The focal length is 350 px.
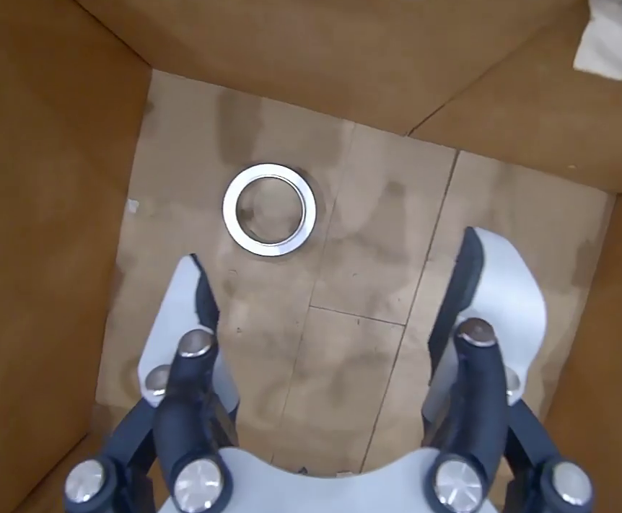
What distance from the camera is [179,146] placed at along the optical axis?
0.208 m

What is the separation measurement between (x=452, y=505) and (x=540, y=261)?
19.7 centimetres

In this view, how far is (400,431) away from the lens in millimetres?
230

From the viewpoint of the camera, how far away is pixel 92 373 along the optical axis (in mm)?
222

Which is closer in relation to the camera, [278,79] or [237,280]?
[278,79]

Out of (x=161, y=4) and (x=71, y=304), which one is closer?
(x=161, y=4)

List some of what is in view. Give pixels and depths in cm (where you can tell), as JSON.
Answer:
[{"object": "cardboard box", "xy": [3, 139], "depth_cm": 12.0}, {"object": "metal ring", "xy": [270, 206]}]

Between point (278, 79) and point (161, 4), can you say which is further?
point (278, 79)

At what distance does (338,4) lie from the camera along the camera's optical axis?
0.091 meters

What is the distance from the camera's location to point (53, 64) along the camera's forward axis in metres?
0.131

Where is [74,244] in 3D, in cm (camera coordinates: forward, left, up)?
(17.4, 11.2, 0.5)

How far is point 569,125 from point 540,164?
2.65 inches

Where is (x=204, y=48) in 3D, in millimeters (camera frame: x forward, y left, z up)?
(148, 47, 88)

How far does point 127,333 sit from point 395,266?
0.168m

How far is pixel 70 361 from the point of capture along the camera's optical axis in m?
0.195

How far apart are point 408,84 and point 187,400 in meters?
0.125

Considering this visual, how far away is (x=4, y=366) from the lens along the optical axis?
148mm

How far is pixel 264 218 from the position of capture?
214mm
